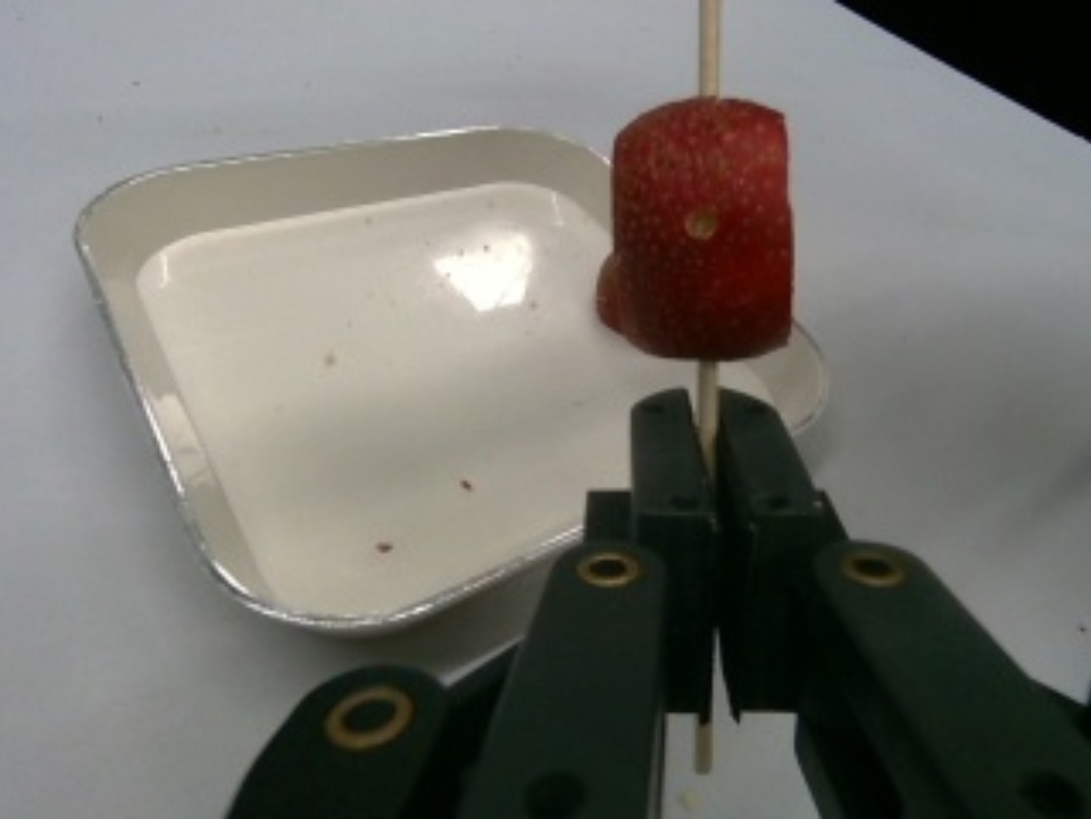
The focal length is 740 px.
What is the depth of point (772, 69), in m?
0.396
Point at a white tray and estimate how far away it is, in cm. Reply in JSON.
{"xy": [386, 380], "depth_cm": 18.0}
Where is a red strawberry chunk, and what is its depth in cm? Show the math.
Location: (693, 291)
Opposite edges: (695, 100), (695, 356)
Span in the image = 356 - 100 = 256 px
True span ~ 2.7 cm
Depth = focal length * true span / span in the image = 740 * 2.7 / 256 = 7.8 cm
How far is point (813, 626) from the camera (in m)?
0.069
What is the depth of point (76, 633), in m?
0.128
